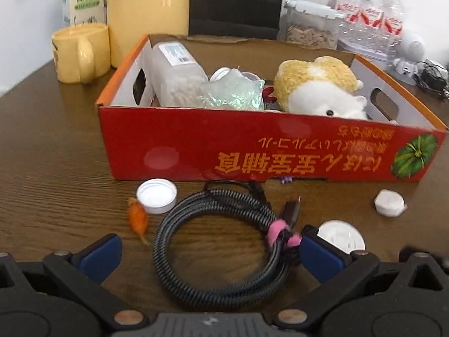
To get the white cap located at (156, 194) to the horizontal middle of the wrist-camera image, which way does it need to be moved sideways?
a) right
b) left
a) right

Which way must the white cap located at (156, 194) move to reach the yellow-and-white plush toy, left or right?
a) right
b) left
a) right

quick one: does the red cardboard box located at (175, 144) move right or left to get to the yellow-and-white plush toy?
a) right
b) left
a) right

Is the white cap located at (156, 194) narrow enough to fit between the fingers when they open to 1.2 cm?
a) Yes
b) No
b) No

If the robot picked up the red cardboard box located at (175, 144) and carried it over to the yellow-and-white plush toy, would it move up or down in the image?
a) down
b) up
b) up

